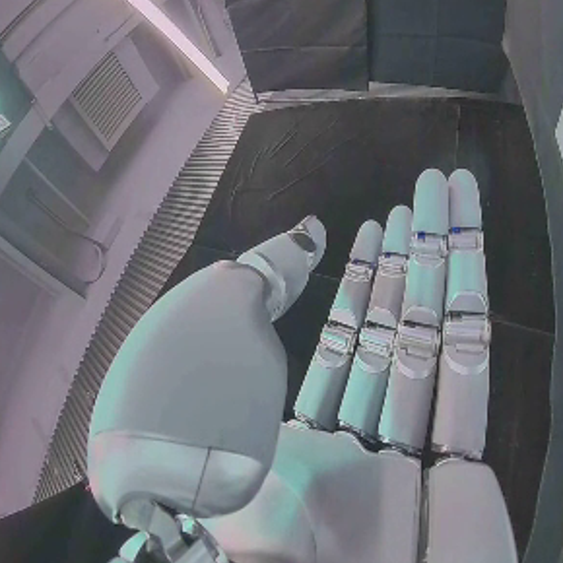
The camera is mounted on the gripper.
- the point at (61, 173) compared to the point at (338, 70), nearer: the point at (338, 70)
- the point at (367, 65) range from camera: 99 centimetres
- the point at (123, 290)/the point at (331, 154) closer to camera: the point at (331, 154)
- the point at (51, 253) camera range: 143 centimetres
- the point at (82, 210) depth from viewpoint: 160 centimetres
- Distance (the point at (338, 70), the point at (51, 253)): 204 centimetres
